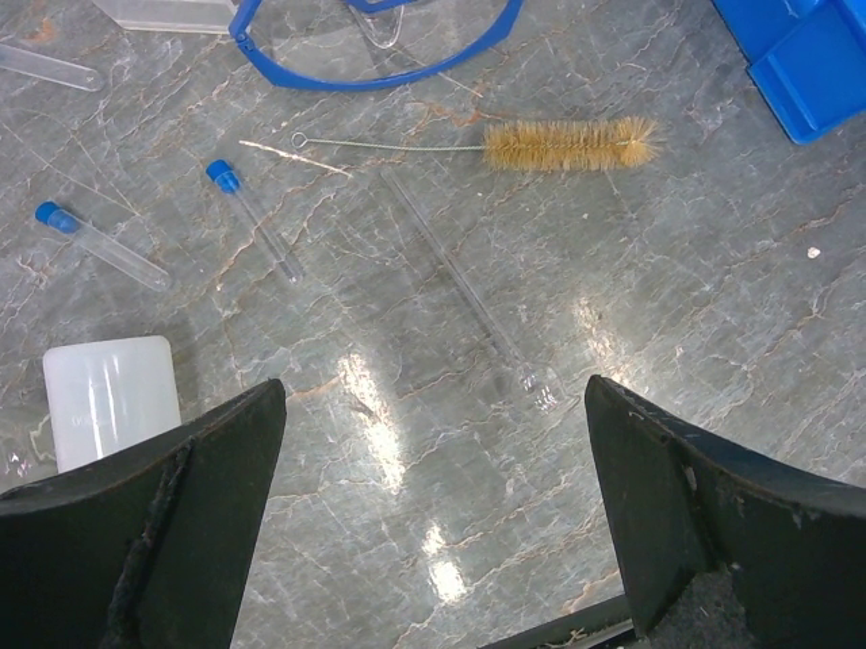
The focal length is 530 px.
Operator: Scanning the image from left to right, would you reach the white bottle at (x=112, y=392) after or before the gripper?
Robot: before
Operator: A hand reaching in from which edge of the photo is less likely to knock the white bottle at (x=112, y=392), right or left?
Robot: right
